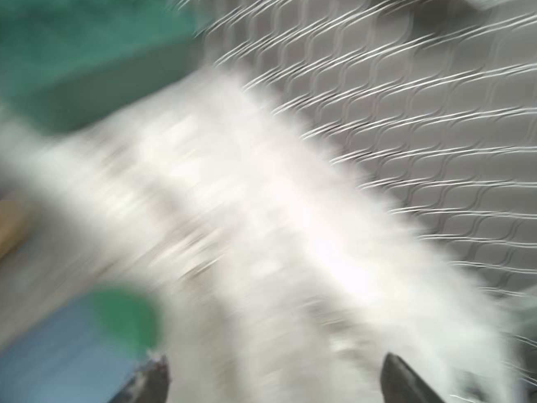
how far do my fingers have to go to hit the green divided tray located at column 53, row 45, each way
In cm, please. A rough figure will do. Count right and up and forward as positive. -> (-27, +11, +33)
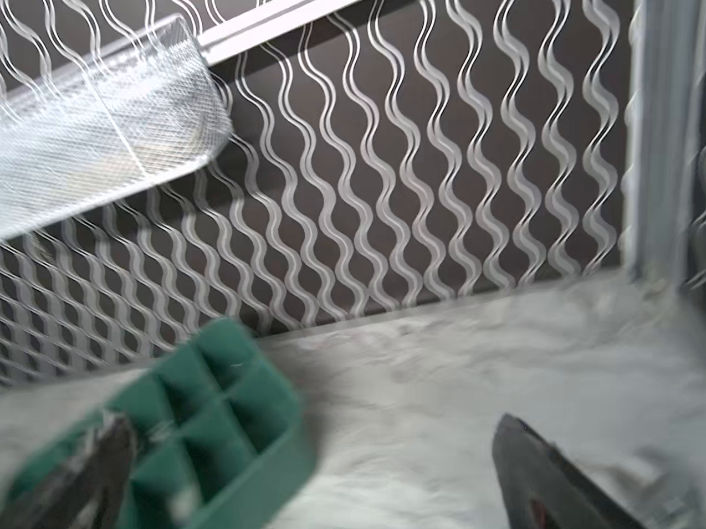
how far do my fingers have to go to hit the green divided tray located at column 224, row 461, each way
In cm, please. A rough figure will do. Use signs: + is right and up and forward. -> (-10, -34, +22)
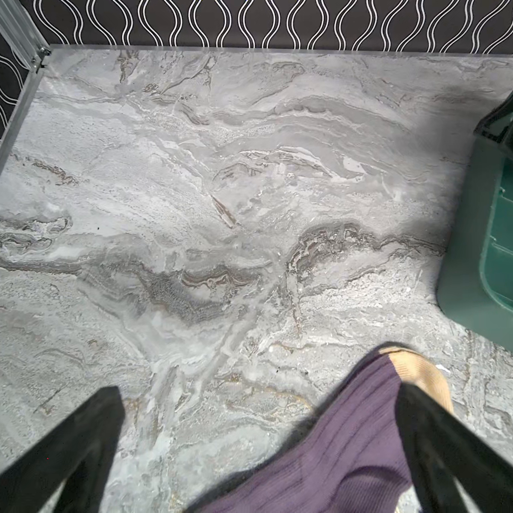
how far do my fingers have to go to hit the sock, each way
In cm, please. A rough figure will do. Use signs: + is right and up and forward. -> (+8, -20, +8)
